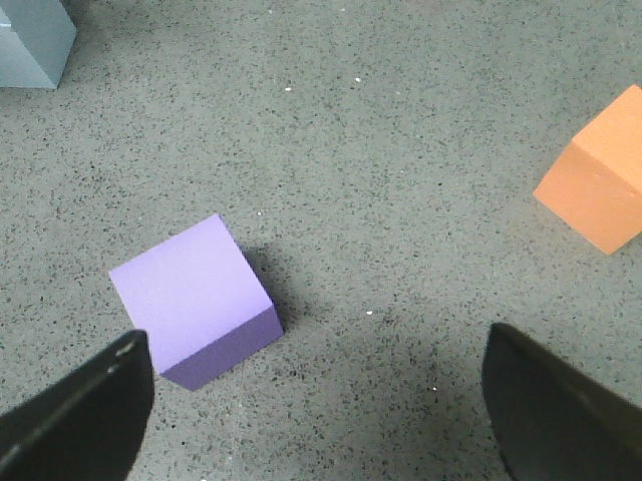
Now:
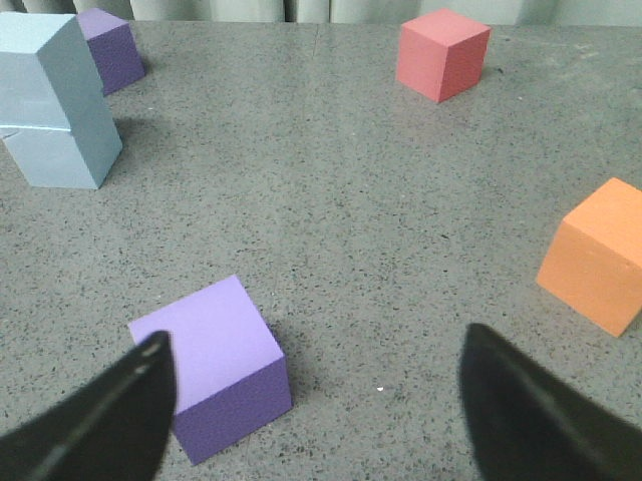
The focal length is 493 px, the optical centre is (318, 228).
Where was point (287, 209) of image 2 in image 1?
[270, 112]
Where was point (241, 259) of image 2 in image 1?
[223, 174]
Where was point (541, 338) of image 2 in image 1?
[532, 257]
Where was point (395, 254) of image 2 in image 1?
[388, 165]
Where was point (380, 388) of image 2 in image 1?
[369, 312]
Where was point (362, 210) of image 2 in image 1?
[353, 112]
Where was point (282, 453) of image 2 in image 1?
[275, 377]
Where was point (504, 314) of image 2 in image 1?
[497, 231]
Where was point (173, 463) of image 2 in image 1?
[171, 389]
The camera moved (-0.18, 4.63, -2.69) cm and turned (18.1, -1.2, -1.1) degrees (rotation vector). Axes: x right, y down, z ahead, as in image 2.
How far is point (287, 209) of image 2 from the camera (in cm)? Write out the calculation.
Match in image 1: (270, 112)
Lens distortion: small
Corrected for the turn = (270, 112) rotated by (-18.1, 1.2, 1.1) degrees = (282, 269)
Disparity in y = 269 - 209 = 60 px
Pixels from centre = 269 - 228 = 41 px
Depth = (focal length · move down - pixels from centre · move ahead) / disparity = (493 · 4.63 - 41 · (-2.69)) / 60 = (2282.59 - (-110.29)) / 60 = 2392.88 / 60 = 39.9 cm
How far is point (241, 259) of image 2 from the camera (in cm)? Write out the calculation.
Match in image 1: (223, 174)
Lens distortion: small
Corrected for the turn = (223, 174) rotated by (-18.1, 1.2, 1.1) degrees = (232, 330)
Disparity in y = 330 - 259 = 71 px
Pixels from centre = 330 - 228 = 102 px
Depth = (focal length · move down - pixels from centre · move ahead) / disparity = (493 · 4.63 - 102 · (-2.69)) / 71 = (2282.59 - (-274.38)) / 71 = 2556.97 / 71 = 36.0 cm
